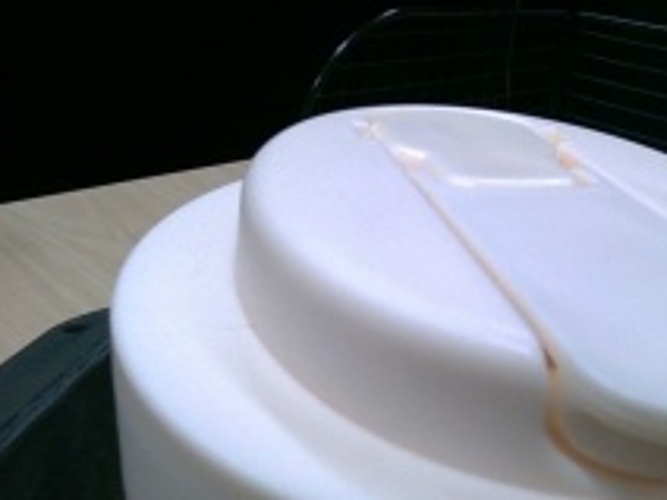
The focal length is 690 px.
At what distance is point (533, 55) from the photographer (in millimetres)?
1617

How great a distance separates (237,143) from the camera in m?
1.37

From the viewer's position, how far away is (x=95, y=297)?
0.40m

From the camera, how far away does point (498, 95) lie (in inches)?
63.60

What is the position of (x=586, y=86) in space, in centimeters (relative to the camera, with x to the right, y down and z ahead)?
(62.6, -40.5, 163.5)

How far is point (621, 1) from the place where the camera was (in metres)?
1.52

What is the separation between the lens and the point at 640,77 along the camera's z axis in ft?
5.08

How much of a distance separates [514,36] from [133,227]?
4.238 feet

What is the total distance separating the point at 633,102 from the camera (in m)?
1.57

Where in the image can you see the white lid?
(526, 353)

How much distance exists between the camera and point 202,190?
551mm

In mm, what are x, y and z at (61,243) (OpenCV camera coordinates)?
(-169, -4, 454)
